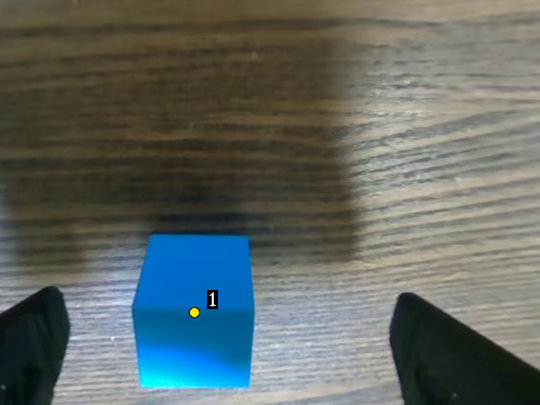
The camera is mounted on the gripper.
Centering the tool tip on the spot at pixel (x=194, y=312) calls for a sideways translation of 0.7 centimetres to the left.
